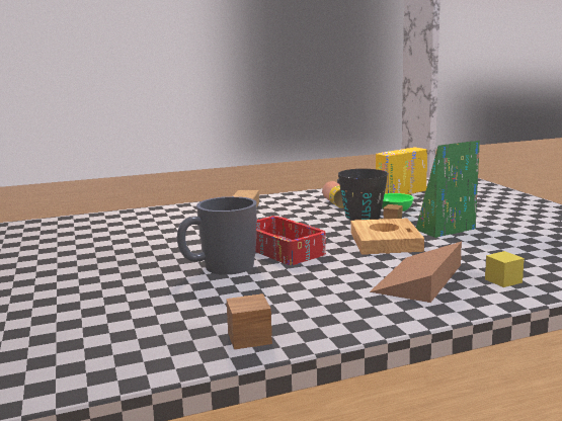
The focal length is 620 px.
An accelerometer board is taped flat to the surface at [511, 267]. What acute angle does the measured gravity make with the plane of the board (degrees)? 1
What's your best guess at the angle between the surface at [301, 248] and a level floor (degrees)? 90
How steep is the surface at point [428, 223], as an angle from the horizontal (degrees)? 90
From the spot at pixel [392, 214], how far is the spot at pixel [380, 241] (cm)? 14
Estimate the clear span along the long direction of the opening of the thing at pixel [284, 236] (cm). 10
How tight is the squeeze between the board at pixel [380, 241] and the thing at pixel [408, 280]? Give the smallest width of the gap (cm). 2
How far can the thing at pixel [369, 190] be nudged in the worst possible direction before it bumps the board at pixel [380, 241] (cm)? 5
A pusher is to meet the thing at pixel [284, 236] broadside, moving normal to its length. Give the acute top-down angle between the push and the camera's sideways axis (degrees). 38
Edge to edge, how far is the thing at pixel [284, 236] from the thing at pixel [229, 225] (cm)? 2
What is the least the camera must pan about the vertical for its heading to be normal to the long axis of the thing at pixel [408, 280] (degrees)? 60
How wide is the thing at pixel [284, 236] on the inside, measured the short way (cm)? 5
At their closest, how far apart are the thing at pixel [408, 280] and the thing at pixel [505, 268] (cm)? 4
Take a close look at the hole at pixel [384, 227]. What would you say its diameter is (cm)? 4
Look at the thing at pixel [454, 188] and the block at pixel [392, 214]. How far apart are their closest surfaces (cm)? 4
